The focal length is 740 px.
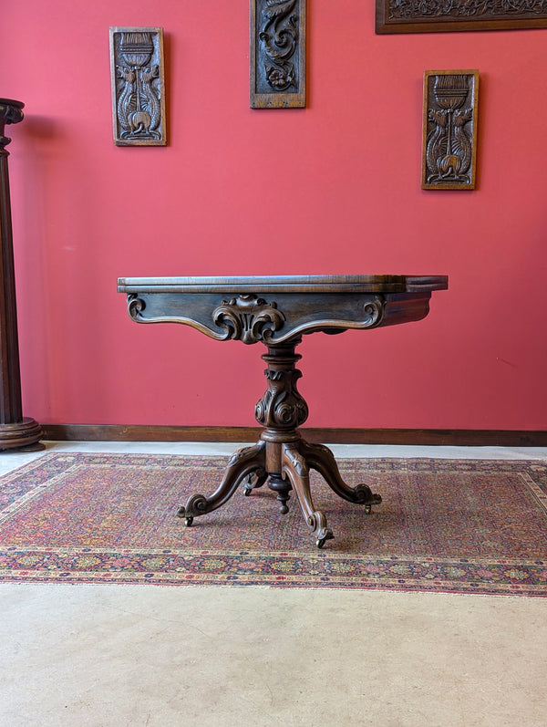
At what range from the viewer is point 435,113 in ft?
12.1

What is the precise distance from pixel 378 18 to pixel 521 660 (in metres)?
3.12

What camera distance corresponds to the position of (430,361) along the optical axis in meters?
3.87

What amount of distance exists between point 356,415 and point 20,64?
8.47ft

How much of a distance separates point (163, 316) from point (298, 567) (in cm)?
93

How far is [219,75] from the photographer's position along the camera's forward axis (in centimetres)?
381

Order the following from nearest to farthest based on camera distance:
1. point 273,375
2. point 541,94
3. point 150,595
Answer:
1. point 150,595
2. point 273,375
3. point 541,94

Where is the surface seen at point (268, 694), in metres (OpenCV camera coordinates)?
(-0.01, 0.71, 1.59)

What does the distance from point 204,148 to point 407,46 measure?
115 cm

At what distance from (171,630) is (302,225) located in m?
2.45

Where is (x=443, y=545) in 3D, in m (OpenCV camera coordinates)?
(0.56, 0.60, 2.43)

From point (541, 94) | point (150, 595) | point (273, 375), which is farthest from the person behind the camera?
point (541, 94)

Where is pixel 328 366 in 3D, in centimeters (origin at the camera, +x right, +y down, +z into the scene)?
(29, 1, 392)

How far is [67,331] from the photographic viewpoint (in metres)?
4.05

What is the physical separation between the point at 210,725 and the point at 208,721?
0.02m

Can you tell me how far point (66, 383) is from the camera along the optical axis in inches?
161

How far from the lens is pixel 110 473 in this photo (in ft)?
11.0

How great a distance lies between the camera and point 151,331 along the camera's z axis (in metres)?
4.02

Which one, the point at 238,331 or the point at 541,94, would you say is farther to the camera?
the point at 541,94

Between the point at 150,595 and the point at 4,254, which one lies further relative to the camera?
the point at 4,254

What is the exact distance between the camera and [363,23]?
3709 mm

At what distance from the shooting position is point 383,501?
2920 mm

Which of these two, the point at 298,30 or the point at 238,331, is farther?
the point at 298,30
